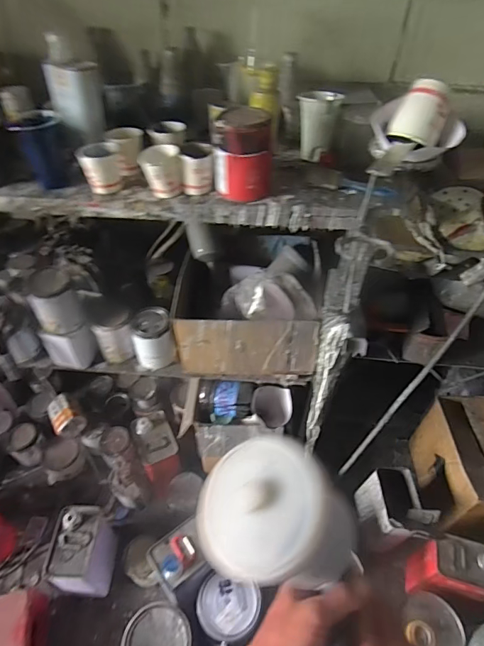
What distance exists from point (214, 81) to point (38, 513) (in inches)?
55.69

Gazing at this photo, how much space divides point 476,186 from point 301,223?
48.6cm

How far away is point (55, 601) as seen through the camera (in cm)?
115.5

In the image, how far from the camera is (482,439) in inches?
46.52

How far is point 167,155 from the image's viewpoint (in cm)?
73.5

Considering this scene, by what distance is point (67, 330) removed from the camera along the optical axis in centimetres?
99.8

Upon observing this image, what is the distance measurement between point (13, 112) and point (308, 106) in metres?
0.64

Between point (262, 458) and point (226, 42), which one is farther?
point (226, 42)

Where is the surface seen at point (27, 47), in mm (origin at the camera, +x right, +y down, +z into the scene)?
(-520, -667, 968)

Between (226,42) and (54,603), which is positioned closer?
(226,42)

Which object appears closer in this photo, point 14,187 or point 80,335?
point 14,187

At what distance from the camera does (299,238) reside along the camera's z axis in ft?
3.80

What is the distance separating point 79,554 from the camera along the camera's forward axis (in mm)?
1002

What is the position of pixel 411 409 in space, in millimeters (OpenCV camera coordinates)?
(632, 322, 1490)

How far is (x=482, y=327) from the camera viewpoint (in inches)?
50.90

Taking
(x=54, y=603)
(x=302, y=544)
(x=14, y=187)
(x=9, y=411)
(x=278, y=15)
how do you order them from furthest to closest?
(x=9, y=411) > (x=54, y=603) > (x=278, y=15) > (x=14, y=187) > (x=302, y=544)

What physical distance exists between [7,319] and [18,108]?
0.49 metres

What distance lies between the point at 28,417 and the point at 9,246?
604 mm

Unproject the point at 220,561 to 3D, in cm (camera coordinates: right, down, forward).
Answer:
(-1.6, 17.3, 29.0)

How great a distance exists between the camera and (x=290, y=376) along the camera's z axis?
3.466 ft

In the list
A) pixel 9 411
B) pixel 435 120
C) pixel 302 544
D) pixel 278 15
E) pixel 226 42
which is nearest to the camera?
pixel 302 544

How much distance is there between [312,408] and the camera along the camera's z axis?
100.7cm

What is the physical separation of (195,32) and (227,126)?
1.671 feet
